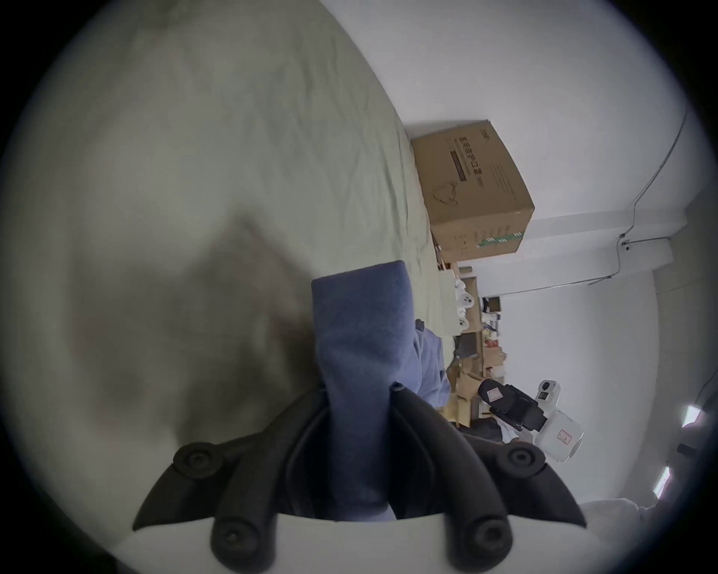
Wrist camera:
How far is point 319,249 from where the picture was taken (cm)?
In camera coordinates, point 319,249 has a depth of 17.3 centimeters.
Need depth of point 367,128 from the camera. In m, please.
The depth of point 367,128 is 0.333 meters.
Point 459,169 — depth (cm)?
Point 459,169 has a depth from the camera of 84.8 centimeters.
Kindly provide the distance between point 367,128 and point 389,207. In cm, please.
The direct distance between point 367,128 and point 389,207 works out to 16.8 centimeters.
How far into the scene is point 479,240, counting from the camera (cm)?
From the viewpoint of this photo, point 479,240 is 96.2 centimeters away.
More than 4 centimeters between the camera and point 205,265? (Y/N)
Y
